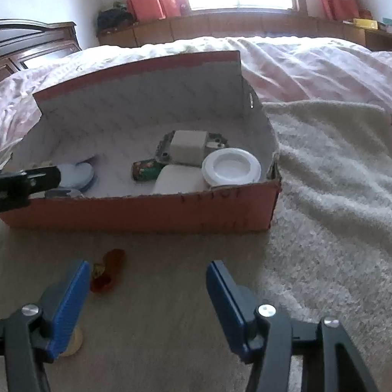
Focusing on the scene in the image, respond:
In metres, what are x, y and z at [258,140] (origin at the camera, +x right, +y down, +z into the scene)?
(0.062, -0.053, 0.218)

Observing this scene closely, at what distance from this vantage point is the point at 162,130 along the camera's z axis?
0.278 m

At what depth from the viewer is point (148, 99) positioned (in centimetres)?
26.2

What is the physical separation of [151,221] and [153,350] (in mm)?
91

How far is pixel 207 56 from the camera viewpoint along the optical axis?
0.219 metres

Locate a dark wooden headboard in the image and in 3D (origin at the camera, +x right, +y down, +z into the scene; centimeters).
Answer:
(3, 56), at (-103.5, -83.5, 81.9)

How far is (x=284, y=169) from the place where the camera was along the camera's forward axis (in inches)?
8.53

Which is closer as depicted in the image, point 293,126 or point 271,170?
point 271,170

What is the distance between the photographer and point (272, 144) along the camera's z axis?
0.167 meters

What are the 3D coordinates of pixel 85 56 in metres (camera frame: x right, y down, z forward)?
(-0.486, -0.680, 0.882)

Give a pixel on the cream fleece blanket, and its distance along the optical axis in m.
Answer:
[328,209], 0.178 m

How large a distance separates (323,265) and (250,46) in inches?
19.58

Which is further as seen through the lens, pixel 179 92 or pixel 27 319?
pixel 179 92

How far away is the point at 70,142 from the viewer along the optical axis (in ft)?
0.971

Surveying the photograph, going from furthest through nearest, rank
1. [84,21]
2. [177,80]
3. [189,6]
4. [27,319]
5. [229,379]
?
[189,6] > [84,21] > [177,80] > [229,379] > [27,319]

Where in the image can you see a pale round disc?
(74, 343)

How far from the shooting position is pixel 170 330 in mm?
133

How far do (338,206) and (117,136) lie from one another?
26.3 cm

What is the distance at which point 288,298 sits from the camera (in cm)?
13.9

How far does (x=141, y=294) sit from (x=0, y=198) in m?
0.111
